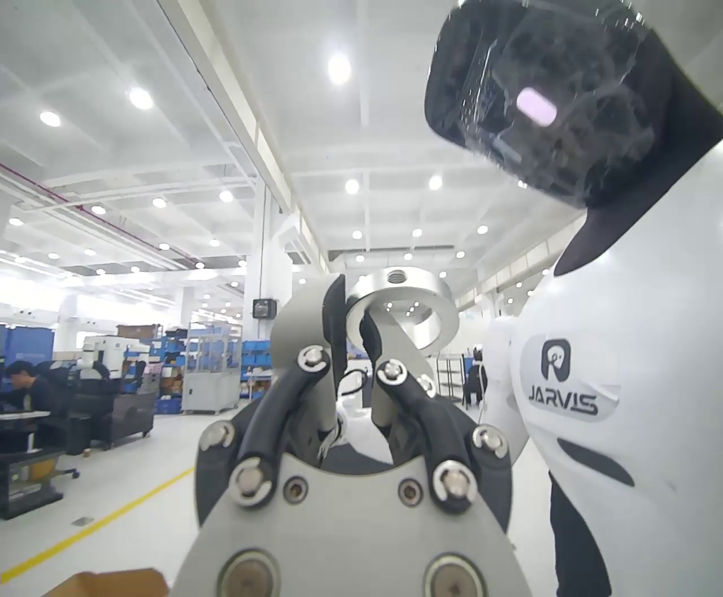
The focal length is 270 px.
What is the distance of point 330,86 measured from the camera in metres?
3.908

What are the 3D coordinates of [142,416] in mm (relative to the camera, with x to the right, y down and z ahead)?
(-3029, 1643, 3722)

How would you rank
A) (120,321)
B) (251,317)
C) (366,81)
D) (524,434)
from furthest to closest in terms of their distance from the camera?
(120,321), (251,317), (366,81), (524,434)

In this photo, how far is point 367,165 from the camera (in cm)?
519.6

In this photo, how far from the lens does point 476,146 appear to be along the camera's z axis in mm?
285

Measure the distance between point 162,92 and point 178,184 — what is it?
1727mm

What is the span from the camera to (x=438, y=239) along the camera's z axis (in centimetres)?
773.0

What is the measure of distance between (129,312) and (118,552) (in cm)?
737.1

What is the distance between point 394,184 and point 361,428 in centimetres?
604.6

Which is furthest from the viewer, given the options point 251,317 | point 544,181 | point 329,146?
point 251,317

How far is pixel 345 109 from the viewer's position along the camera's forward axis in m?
4.244

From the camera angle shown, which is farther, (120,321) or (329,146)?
(120,321)

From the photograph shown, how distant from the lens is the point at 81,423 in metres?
2.989

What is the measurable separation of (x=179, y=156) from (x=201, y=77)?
1.664 metres

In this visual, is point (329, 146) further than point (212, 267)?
No

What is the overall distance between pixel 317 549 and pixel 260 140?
523.7cm

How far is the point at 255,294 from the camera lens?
6084mm

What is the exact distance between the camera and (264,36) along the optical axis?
331.7 cm

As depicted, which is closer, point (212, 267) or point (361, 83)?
point (361, 83)

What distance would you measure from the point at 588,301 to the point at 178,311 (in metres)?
8.887

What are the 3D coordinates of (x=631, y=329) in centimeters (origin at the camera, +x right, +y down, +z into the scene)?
(16.1, 1.6, 14.6)

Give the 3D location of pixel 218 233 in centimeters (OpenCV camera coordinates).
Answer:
(-344.1, -175.7, 685.4)

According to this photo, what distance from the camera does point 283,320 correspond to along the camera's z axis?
0.330ft
